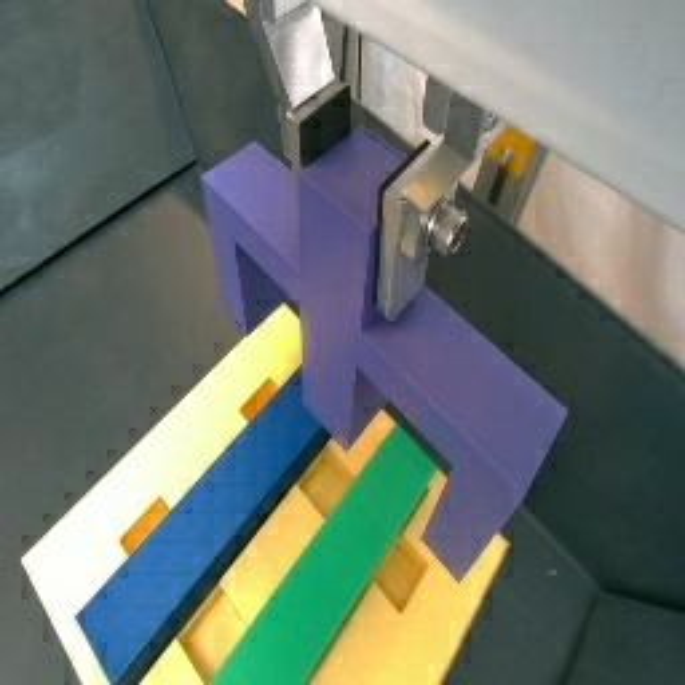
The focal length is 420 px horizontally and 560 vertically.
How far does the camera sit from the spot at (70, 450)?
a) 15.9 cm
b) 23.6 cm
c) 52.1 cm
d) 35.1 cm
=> d)
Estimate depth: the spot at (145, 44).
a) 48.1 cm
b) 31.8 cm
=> a)
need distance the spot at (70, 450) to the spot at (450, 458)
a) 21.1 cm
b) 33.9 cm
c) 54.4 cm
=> b)
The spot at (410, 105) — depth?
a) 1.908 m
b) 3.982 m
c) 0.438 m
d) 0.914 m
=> c)
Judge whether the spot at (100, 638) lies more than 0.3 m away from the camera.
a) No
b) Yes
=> a)
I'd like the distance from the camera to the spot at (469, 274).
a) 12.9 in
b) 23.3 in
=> a)
